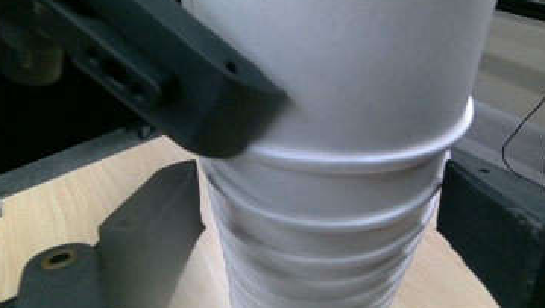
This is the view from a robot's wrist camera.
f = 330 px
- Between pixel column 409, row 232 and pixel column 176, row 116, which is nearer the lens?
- I'd say pixel column 176, row 116.
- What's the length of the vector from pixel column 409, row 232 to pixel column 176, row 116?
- It's about 64 mm.
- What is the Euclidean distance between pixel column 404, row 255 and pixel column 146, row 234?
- I get 69 mm.
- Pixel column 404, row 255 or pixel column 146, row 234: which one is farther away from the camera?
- Pixel column 404, row 255 is further away.
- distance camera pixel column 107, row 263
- The camera is 68 mm from pixel column 107, row 263.
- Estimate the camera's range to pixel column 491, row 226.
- The camera is 72 mm from pixel column 491, row 226.
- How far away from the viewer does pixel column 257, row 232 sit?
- The camera is 82 mm from pixel column 257, row 232.
